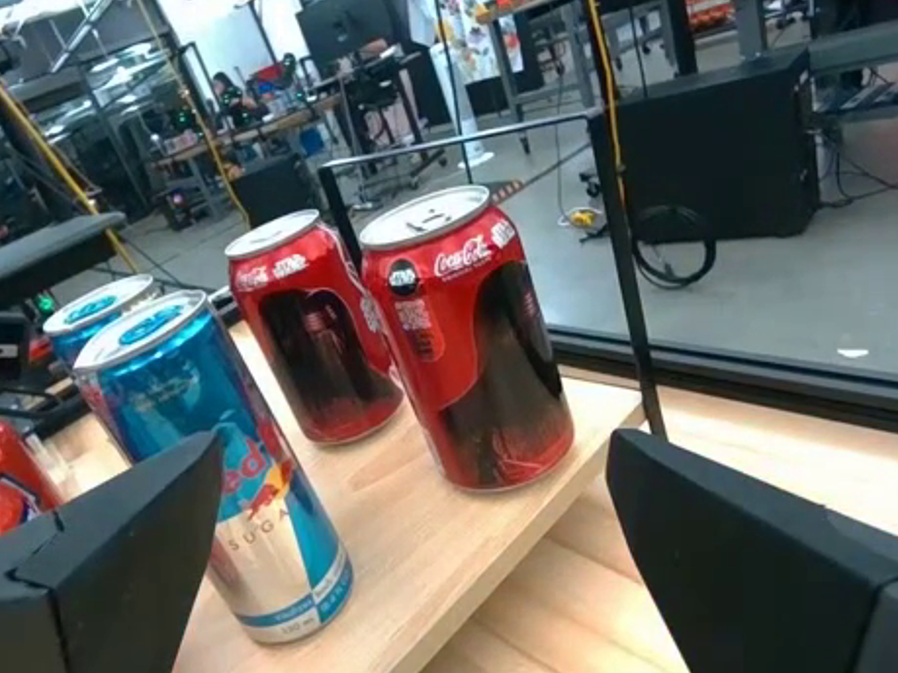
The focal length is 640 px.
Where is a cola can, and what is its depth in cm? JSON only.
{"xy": [449, 280], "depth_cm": 23.4}
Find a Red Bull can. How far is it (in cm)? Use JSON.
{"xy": [165, 382], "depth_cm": 20.5}
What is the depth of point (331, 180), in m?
0.419
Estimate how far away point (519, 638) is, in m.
0.264
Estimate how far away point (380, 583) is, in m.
0.263
